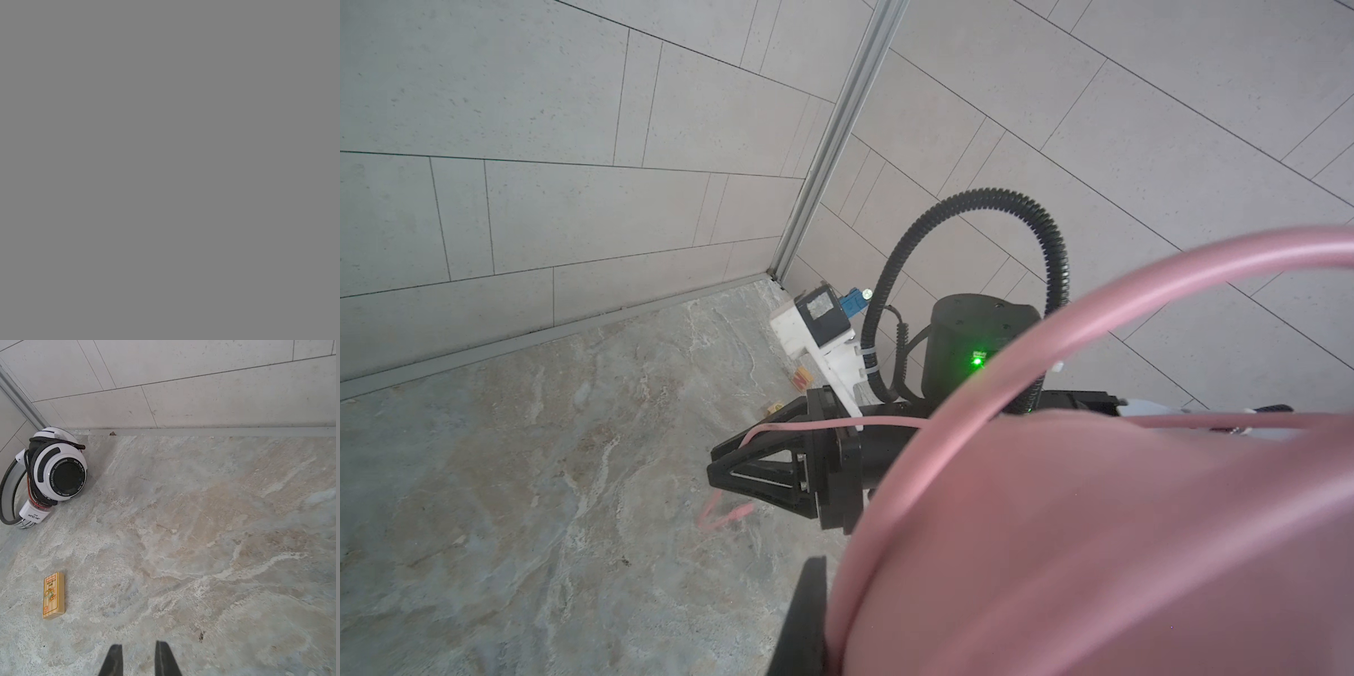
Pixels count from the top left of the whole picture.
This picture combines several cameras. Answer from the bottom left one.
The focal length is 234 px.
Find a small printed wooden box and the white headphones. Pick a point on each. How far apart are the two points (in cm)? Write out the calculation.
Small printed wooden box: at (53, 594), depth ~ 34.4 cm
White headphones: at (54, 475), depth ~ 39.8 cm
Gap in the image plane ~ 17.4 cm
Depth gap = 39.8 - 34.4 = 5.4 cm
Straight-line distance = sqrt(gap in the image plane**2 + depth gap**2) = sqrt(17.4**2 + 5.4**2) = 18.2 cm
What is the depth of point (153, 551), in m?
0.322
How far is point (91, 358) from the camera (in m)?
0.433
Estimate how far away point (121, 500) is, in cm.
40.1
